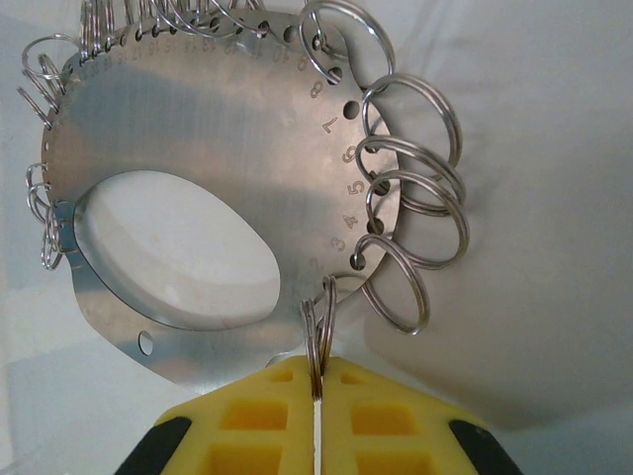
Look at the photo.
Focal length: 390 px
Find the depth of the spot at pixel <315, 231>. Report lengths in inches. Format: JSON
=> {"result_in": 3.8}
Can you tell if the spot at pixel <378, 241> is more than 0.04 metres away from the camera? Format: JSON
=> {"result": true}
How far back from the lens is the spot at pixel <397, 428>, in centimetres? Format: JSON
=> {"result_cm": 7.1}
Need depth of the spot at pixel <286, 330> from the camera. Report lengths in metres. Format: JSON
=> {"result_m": 0.105}
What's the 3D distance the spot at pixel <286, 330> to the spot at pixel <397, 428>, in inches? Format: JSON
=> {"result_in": 1.7}
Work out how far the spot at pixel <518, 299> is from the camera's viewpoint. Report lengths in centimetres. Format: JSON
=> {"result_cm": 7.3}
